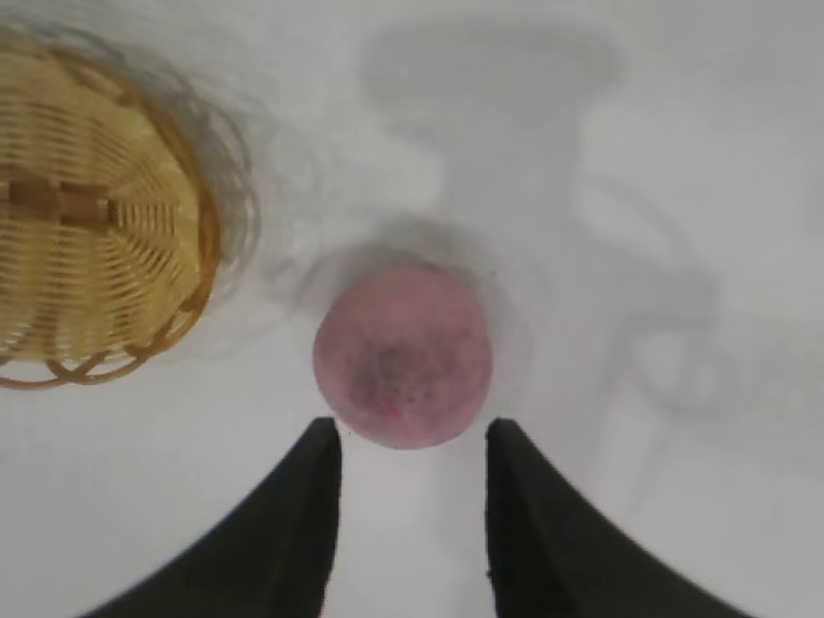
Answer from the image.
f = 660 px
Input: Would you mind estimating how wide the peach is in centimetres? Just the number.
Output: 6.1
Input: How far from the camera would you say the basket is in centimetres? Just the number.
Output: 23.8
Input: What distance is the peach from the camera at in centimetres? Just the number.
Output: 20.7
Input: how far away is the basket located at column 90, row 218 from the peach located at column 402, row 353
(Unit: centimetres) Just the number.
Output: 12.5
